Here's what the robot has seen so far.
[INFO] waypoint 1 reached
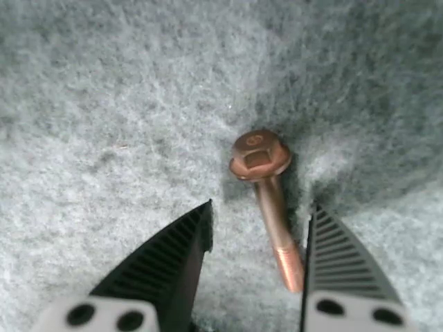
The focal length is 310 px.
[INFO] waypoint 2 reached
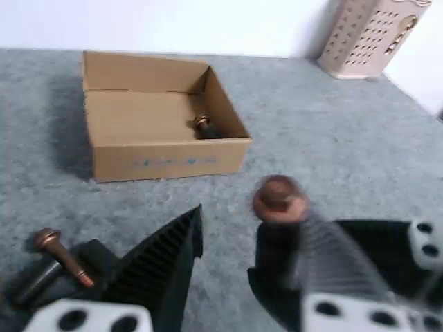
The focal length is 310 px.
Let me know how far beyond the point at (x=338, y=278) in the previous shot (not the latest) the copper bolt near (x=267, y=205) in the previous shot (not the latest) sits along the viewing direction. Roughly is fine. Close to 4 centimeters.
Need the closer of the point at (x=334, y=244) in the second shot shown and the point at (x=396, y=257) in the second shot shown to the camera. It looks like the point at (x=334, y=244) in the second shot shown is nearer.
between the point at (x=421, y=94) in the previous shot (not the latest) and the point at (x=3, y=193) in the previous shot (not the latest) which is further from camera My answer is the point at (x=3, y=193) in the previous shot (not the latest).
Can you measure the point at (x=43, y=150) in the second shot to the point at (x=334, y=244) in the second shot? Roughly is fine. 28 centimeters or so.
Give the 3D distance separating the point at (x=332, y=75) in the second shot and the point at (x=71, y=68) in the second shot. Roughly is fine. 42 centimeters or so.
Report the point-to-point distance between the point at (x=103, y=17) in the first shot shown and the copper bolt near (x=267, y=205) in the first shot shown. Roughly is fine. The distance is about 9 centimeters.
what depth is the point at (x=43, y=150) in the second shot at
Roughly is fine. 29 centimeters or so.
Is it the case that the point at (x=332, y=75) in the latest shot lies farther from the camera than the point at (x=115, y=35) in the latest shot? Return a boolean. True
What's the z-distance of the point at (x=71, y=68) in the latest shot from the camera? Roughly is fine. 38 centimeters from the camera.
